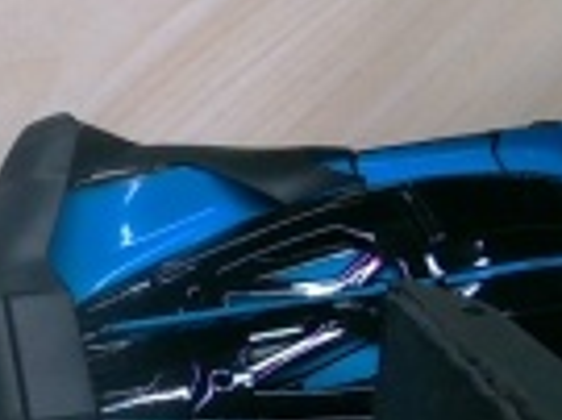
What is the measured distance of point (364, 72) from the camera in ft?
0.655

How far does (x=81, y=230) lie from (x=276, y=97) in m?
0.074

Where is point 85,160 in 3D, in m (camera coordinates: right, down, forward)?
(-0.028, -0.007, 0.128)

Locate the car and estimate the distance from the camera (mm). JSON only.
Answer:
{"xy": [201, 401], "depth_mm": 116}

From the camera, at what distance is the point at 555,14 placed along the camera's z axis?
0.745ft

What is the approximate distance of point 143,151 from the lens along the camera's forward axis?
13.4 centimetres

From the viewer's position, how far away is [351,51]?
20.2 centimetres

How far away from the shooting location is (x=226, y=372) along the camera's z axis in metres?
0.119

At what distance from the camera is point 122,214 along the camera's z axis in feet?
0.418

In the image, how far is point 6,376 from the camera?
105 millimetres

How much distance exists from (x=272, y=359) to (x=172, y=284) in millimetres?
17

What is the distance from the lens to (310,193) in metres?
0.139

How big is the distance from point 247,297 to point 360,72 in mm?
86

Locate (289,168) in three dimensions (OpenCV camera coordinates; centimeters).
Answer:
(0.1, -0.6, 14.1)
